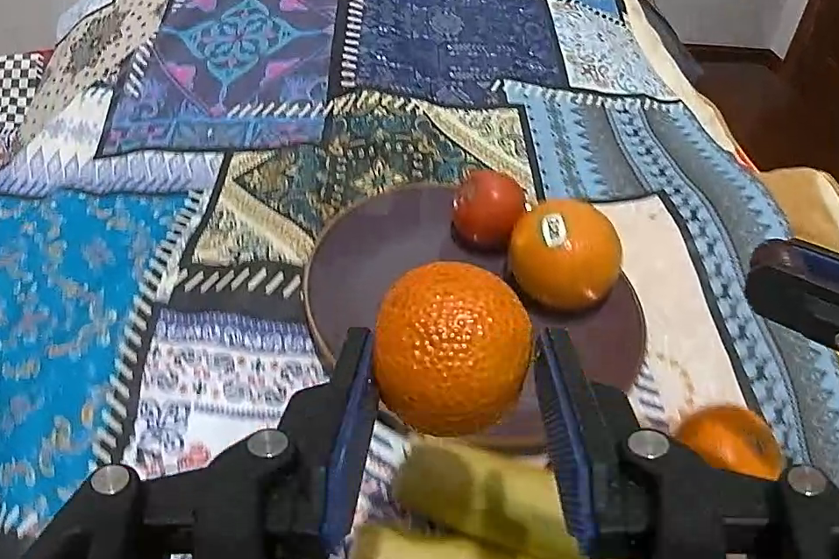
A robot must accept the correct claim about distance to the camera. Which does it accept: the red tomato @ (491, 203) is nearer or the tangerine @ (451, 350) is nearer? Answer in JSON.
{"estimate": "the tangerine is nearer"}
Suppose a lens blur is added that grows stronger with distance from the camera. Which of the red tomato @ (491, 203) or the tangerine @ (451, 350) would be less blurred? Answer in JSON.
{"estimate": "the tangerine"}
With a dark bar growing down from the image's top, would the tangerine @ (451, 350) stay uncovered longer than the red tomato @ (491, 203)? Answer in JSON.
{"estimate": "yes"}
